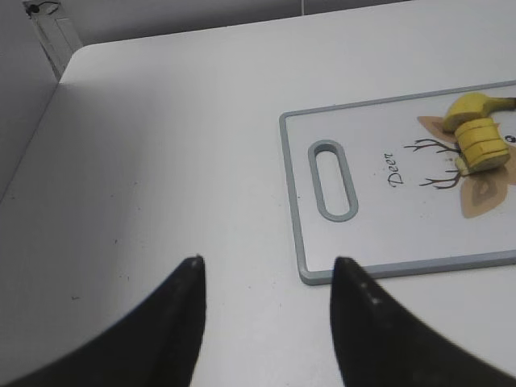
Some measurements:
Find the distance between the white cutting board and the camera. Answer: The white cutting board sits about 14.7 in away.
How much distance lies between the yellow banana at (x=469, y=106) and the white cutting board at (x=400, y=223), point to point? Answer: The distance is about 6.0 in.
